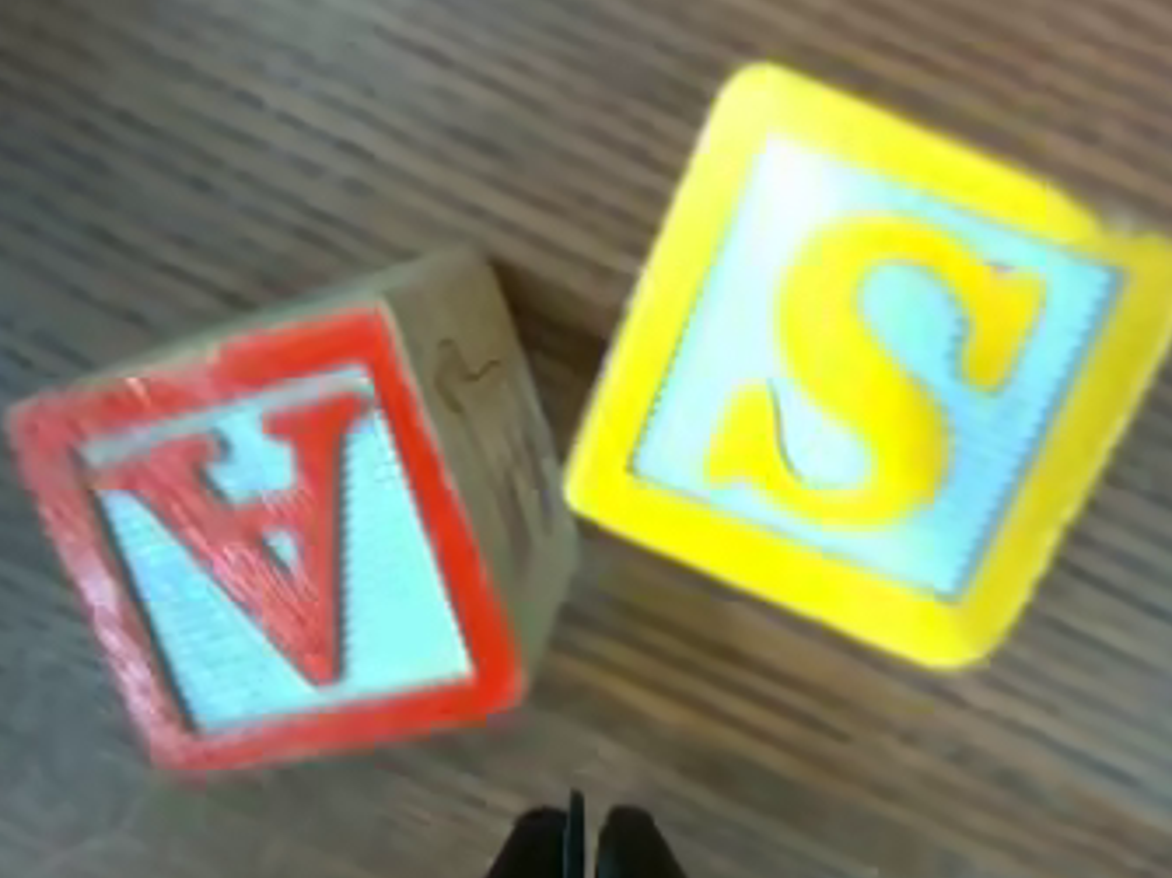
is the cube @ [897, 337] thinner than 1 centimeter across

no

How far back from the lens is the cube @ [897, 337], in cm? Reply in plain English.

Roughly 6.8 centimeters.

